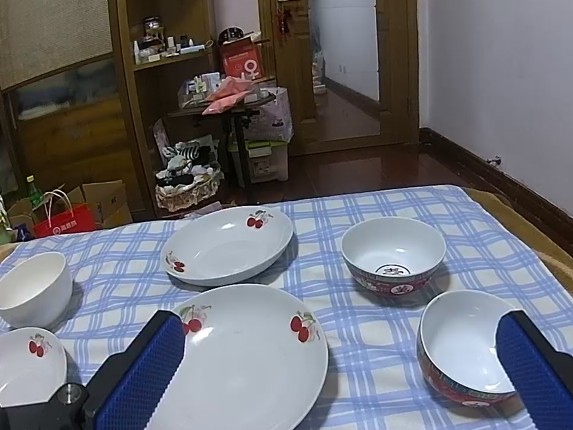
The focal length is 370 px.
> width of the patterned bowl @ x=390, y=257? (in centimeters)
11.0
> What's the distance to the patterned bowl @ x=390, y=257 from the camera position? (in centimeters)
43.1
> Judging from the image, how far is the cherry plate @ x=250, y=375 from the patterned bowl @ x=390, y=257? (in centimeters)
21.3
